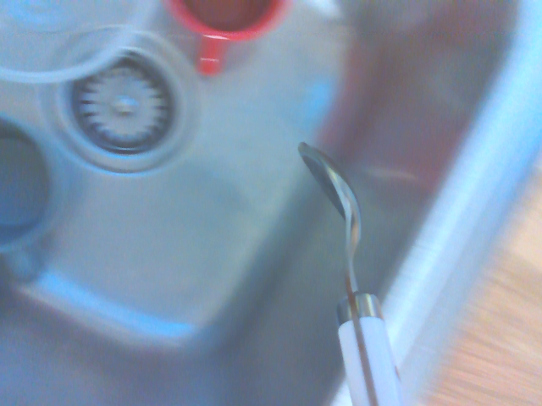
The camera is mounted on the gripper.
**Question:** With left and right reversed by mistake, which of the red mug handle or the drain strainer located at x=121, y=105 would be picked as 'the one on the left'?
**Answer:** the red mug handle

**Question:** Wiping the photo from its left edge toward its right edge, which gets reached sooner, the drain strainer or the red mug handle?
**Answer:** the drain strainer

